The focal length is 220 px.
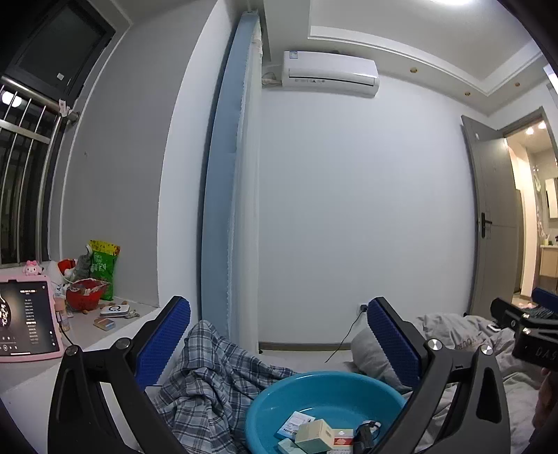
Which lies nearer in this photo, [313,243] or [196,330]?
[196,330]

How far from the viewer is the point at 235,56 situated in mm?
932

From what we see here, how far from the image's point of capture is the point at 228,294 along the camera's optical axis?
90.6cm

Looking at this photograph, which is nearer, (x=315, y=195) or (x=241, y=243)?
(x=241, y=243)

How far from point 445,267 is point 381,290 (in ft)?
2.179

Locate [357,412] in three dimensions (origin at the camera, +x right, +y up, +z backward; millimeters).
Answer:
(201, -450, -379)

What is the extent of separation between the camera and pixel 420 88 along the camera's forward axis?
1.417 meters

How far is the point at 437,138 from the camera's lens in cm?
141.8

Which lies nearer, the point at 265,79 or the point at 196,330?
the point at 196,330

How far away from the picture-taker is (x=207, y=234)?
2.986ft

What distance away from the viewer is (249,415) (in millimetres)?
311

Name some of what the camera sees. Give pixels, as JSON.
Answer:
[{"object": "window ledge", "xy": [105, 335]}, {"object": "pink tablet", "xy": [26, 318]}]

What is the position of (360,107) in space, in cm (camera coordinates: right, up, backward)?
(68.3, 106.6, -146.5)

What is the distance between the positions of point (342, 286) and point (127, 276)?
1.340m

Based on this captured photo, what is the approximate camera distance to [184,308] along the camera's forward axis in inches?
4.38

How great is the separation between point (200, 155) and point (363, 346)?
3.368ft

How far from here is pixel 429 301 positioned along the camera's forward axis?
1.427m

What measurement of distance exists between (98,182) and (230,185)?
0.589 metres
